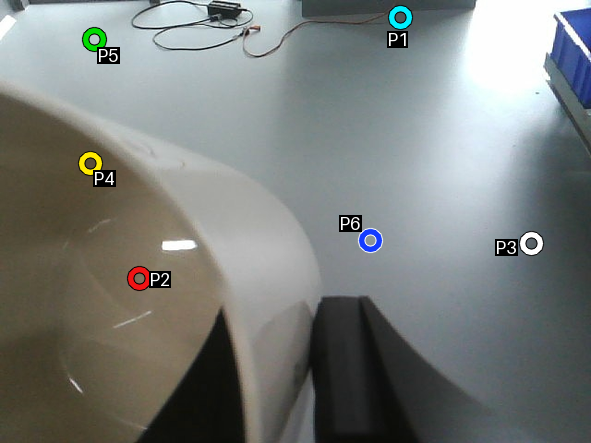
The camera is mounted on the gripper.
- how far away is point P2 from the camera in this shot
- 162 mm
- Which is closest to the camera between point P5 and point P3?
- Point P3
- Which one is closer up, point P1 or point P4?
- Point P4
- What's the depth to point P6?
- 1404 mm
